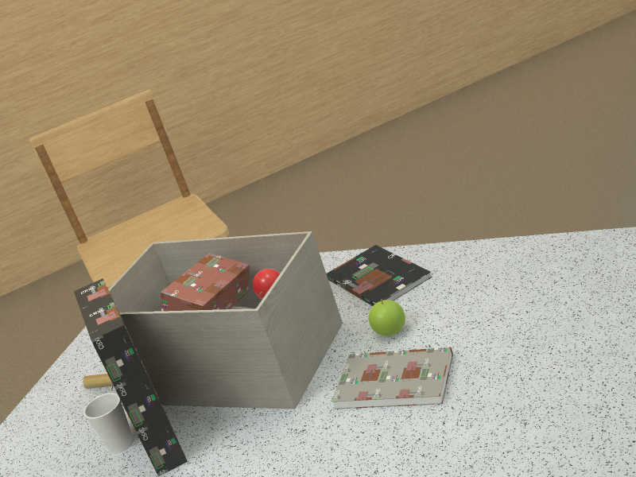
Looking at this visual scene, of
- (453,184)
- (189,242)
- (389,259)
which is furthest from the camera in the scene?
(453,184)

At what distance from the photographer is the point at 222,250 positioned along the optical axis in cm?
184.3

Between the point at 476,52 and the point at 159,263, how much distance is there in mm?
3021

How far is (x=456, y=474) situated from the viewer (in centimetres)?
138.3

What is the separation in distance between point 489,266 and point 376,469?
1.923 ft

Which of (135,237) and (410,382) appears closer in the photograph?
(410,382)

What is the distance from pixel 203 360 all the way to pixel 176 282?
0.534ft

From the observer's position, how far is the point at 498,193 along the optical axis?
3.484 meters

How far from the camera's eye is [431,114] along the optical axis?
4.379 meters

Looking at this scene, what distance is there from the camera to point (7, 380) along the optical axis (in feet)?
10.888

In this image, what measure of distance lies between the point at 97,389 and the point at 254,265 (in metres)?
0.426

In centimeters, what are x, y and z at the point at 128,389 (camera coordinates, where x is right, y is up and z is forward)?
(-31.5, -25.1, 150.3)

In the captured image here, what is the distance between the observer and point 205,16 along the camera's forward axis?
3936 millimetres

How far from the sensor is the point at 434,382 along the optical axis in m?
1.561

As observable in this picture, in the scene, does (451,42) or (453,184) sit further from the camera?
(451,42)

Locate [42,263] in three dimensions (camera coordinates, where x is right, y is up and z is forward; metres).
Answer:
(-1.222, -0.111, 4.009)

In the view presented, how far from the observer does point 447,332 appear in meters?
1.709
